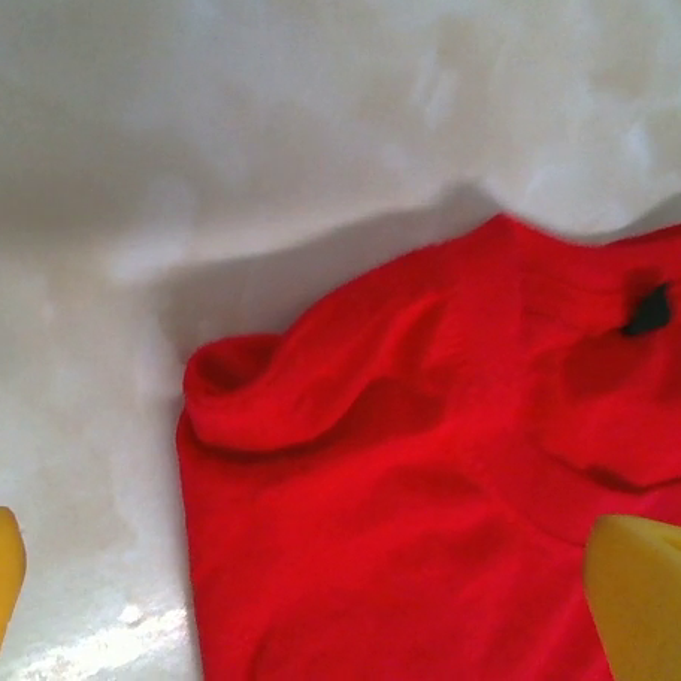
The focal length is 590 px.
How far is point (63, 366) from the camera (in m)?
0.123
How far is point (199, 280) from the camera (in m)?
0.133
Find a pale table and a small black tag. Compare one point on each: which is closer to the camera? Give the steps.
Pale table: at (129, 142), depth ≈ 12.2 cm
Small black tag: at (645, 311), depth ≈ 18.5 cm
Compare the depths: 12.2 < 18.5
Answer: pale table
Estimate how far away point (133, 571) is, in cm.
13.6
